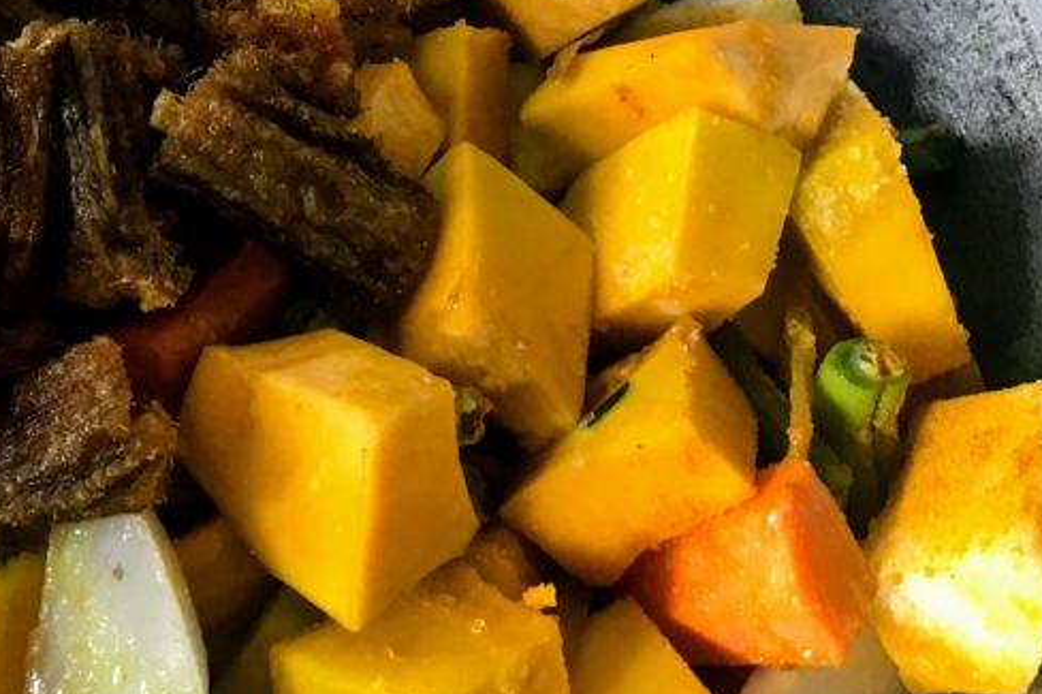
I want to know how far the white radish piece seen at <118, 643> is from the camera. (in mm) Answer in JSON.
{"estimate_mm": 330}
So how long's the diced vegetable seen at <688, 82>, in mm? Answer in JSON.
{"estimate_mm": 50}
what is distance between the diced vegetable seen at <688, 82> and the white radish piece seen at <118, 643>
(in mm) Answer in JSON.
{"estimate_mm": 117}
